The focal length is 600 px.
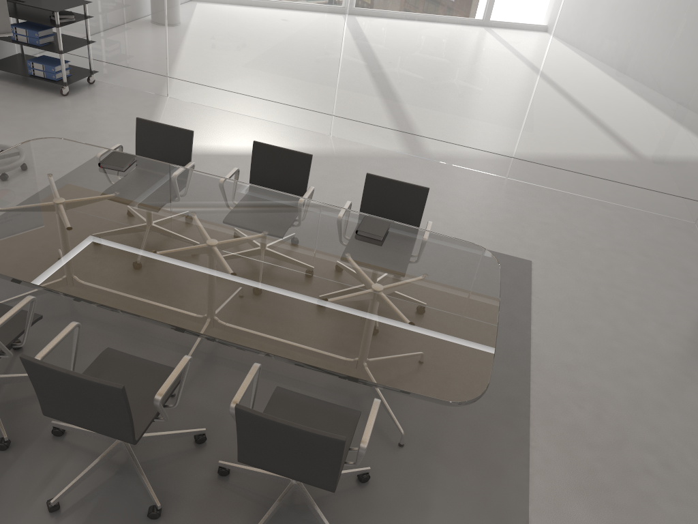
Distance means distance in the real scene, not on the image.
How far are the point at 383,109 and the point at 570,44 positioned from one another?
1.82 metres

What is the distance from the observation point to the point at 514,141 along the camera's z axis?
593 cm

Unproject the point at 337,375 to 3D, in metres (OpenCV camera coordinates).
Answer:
(-0.05, 0.47, 2.52)

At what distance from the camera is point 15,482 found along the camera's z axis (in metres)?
2.68

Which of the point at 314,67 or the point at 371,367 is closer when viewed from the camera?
the point at 371,367

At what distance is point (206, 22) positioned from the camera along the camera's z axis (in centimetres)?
610

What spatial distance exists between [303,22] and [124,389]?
4607 mm

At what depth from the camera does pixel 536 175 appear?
6.05m

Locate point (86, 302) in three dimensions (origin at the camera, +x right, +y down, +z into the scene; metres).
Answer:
(-1.16, 0.18, 2.67)

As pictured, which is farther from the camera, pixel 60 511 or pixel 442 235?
pixel 442 235

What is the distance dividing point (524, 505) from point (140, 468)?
1831mm

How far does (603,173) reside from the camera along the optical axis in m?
5.87

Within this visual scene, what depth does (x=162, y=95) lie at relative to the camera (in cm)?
666

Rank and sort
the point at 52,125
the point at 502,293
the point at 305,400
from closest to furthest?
the point at 305,400
the point at 502,293
the point at 52,125

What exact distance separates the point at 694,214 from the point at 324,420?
15.9 ft

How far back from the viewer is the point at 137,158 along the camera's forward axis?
12.5 feet

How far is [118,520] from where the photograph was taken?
8.55 feet

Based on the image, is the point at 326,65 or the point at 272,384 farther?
the point at 326,65

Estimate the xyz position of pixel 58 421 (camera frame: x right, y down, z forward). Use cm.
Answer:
(-138, 76, 288)

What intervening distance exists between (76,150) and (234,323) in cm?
191

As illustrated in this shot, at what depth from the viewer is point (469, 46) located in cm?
558

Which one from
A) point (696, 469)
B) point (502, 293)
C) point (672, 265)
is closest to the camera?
point (696, 469)

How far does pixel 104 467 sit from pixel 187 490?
1.33 feet
